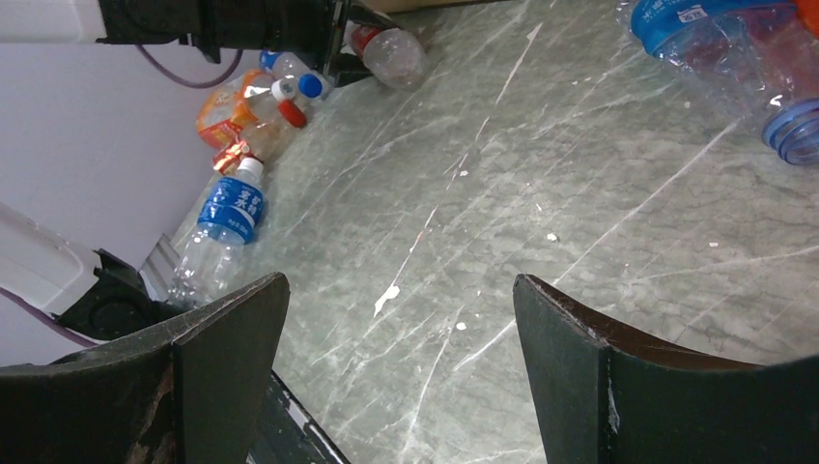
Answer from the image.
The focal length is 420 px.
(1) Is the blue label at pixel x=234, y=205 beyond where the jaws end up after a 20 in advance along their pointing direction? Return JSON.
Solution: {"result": false}
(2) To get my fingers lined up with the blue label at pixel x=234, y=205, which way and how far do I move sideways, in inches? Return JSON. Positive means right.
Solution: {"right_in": -8.9}
